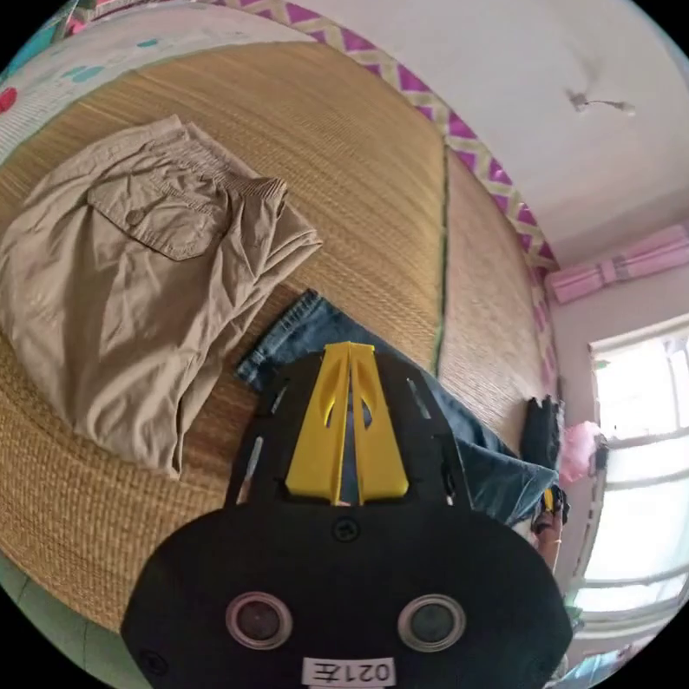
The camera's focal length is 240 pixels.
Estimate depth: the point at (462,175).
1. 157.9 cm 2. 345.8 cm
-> 1. 157.9 cm
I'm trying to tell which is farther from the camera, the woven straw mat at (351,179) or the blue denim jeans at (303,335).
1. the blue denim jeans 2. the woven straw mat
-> 2. the woven straw mat
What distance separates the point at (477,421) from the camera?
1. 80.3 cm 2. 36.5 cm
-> 1. 80.3 cm
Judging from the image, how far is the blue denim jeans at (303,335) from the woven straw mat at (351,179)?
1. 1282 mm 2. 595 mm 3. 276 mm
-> 2. 595 mm
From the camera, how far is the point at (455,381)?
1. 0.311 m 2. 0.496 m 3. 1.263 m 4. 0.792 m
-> 4. 0.792 m
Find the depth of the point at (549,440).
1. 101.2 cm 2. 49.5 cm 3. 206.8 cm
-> 1. 101.2 cm
